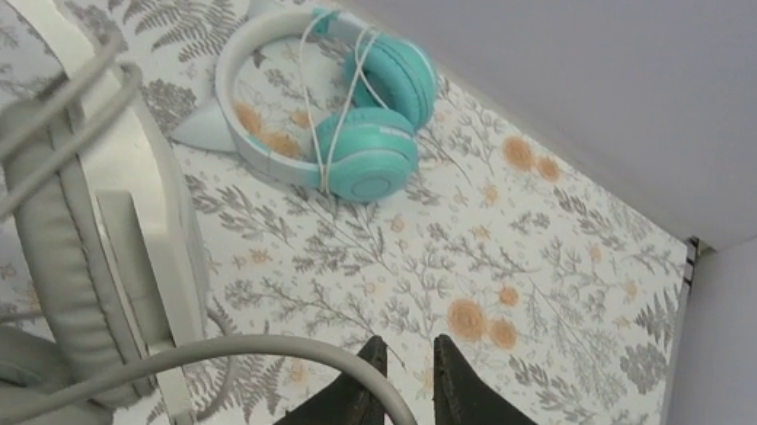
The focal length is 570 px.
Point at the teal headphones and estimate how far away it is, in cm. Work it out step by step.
Position in the image: (366, 143)
Edges: (219, 59), (414, 136)
Size in pixels = sqrt((414 - 219)^2 + (136 - 59)^2) = 210 px
Physical size: about 17.0 cm
Distance = focal length * physical size / size in pixels = 570 * 17.0 / 210 = 46.1 cm
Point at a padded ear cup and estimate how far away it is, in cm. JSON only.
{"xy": [56, 223], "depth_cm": 17.2}
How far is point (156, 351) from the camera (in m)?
0.201
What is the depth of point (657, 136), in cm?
60.8
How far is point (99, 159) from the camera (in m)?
0.178
